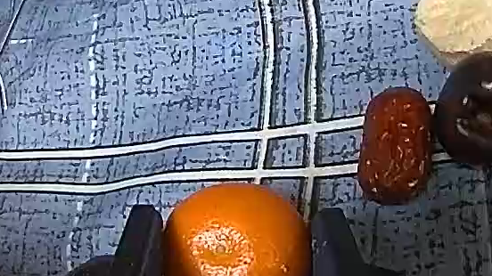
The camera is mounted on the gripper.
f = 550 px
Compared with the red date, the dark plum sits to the right in the photo.
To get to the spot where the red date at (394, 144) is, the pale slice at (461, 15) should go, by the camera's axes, 25 mm left, 34 mm down and 15 mm back.
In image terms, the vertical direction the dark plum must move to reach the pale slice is up.
